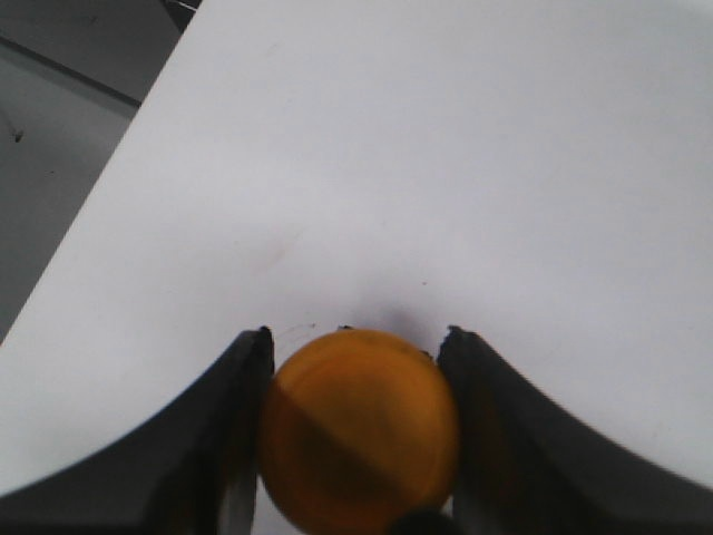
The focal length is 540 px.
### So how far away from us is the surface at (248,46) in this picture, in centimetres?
About 20.5 cm

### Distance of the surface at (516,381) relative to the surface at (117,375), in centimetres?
About 13.5 cm

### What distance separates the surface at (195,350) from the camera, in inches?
About 7.1 in

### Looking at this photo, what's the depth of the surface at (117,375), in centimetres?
About 18.0 cm

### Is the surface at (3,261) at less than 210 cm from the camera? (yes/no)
Yes

